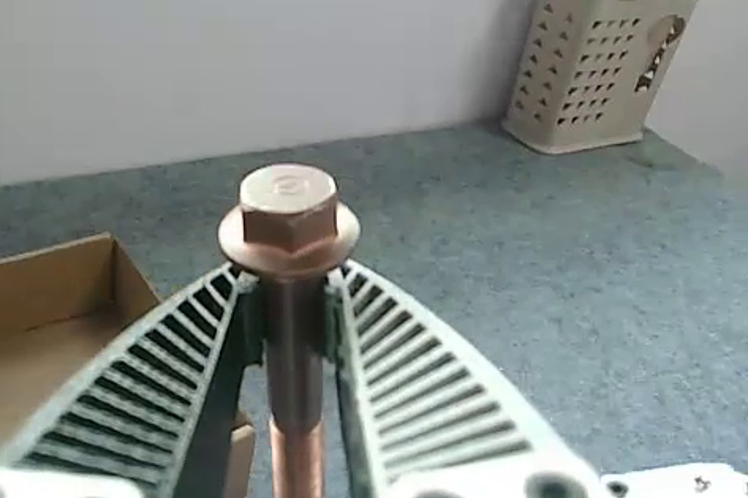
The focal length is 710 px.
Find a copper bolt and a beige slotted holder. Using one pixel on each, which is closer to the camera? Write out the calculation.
Copper bolt: at (288, 231), depth ≈ 11.8 cm
Beige slotted holder: at (601, 48), depth ≈ 62.3 cm
Comparison: 11.8 < 62.3
Answer: copper bolt
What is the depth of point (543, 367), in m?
0.42
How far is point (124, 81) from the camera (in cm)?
51.3
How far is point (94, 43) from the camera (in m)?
0.49
